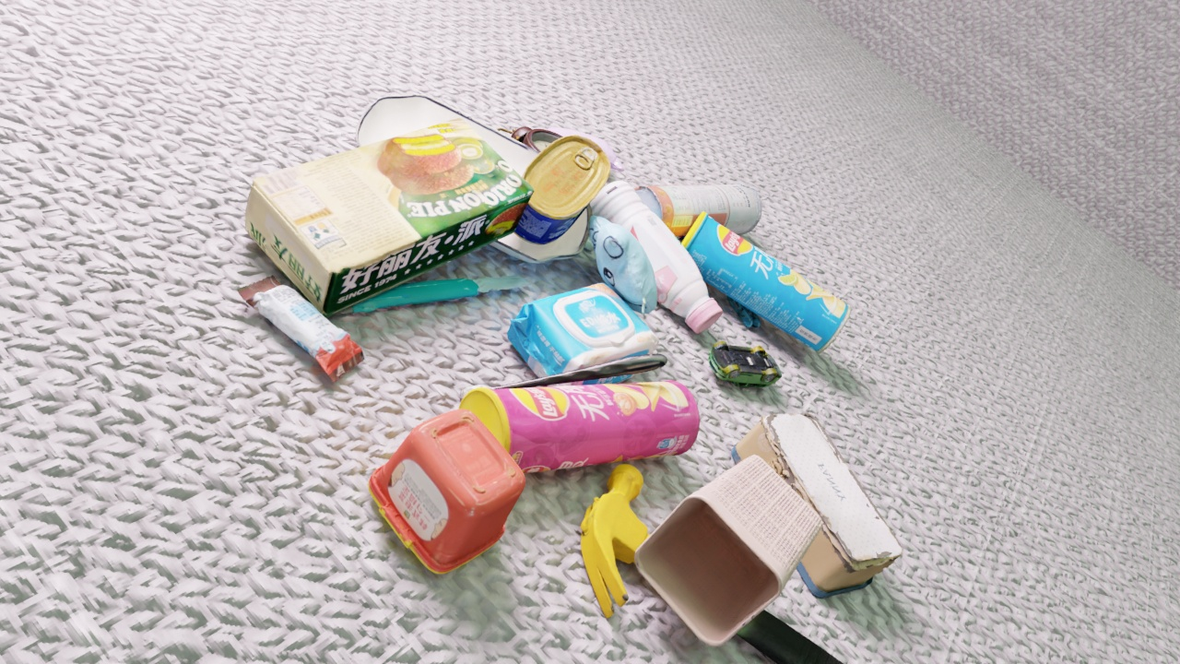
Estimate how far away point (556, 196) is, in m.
0.870
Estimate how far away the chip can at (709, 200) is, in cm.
109.3
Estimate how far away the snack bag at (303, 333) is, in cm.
66.6
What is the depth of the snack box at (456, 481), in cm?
59.1
